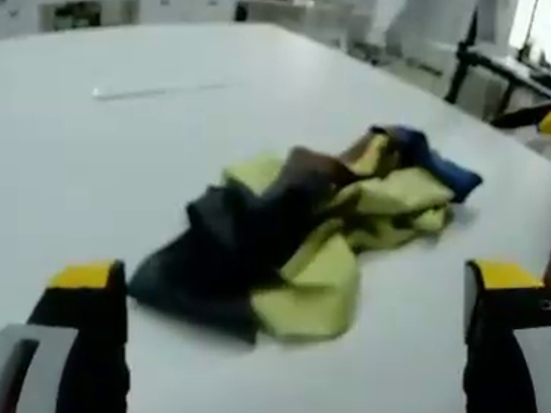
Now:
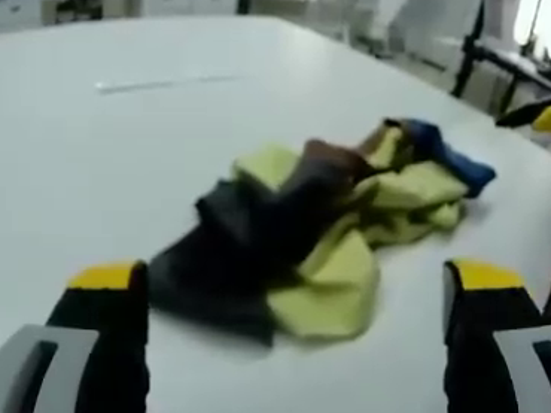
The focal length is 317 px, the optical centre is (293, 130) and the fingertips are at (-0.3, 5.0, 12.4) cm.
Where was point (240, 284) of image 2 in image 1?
[225, 285]
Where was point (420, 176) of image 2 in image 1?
[404, 182]
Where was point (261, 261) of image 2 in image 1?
[246, 263]
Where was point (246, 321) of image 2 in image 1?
[230, 321]
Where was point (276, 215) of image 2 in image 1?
[260, 219]
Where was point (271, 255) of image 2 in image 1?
[256, 258]
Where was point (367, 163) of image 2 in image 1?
[349, 170]
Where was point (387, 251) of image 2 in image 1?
[370, 255]
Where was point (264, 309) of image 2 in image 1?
[248, 309]
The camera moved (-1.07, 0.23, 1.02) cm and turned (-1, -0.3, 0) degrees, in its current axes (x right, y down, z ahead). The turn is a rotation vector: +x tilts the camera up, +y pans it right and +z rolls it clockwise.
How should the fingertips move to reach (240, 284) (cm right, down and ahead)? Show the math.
In image 1: (225, 285)
Lens distortion: too large to triangulate
Estimated depth ≈ 18.7 cm
Right of the camera ≈ -3.4 cm
Down from the camera ≈ 10.0 cm
From the fingertips = (right, down, depth) − fingertips = (-3.4, 10.0, 18.7) − (-0.3, 5.0, 12.4) = (-3.1, 5.0, 6.3) cm
Between the fingers? no
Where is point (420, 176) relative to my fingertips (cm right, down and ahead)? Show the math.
In image 1: (404, 182)
Lens distortion: too large to triangulate
Estimated depth ≈ 29.7 cm
Right of the camera ≈ 12.8 cm
Down from the camera ≈ 4.7 cm
From the fingertips = (right, down, depth) − fingertips = (12.8, 4.7, 29.7) − (-0.3, 5.0, 12.4) = (13.1, -0.3, 17.3) cm
Between the fingers? no
